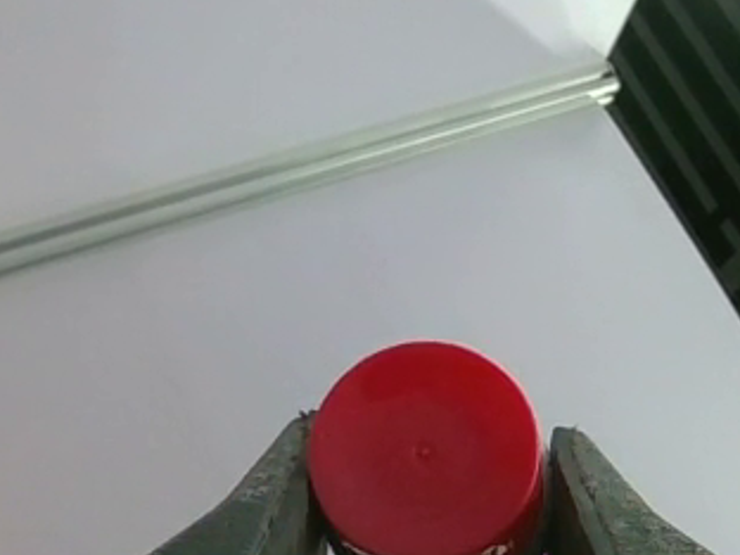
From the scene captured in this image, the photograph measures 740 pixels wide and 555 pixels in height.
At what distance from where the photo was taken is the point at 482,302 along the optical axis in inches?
37.50

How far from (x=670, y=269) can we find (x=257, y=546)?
0.953 m

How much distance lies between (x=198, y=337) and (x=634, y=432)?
39.8 centimetres

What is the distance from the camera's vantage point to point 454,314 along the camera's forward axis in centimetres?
94.3

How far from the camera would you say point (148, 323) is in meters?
0.897

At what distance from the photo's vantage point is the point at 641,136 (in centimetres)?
297.0

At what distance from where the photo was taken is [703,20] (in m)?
2.681

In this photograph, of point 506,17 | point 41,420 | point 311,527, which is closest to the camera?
point 311,527

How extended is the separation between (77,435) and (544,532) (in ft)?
2.524

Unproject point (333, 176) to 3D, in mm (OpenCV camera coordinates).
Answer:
(-32, -94, 981)

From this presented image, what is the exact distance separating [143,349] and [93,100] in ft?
0.708

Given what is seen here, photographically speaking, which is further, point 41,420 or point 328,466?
point 41,420

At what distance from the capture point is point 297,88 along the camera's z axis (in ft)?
2.914

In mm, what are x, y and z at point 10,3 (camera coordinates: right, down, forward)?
(-227, -174, 681)

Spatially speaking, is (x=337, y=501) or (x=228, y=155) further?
(x=228, y=155)

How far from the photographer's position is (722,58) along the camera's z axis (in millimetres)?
2637

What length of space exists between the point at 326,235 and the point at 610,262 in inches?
10.95

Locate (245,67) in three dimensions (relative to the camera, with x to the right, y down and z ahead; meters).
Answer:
(-0.096, -0.165, 0.832)

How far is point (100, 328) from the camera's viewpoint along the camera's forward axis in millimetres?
889

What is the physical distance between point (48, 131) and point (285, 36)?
0.638ft

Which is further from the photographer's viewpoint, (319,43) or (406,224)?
(406,224)

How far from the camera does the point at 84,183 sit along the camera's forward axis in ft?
2.883

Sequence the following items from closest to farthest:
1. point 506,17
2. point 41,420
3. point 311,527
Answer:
point 311,527 → point 41,420 → point 506,17
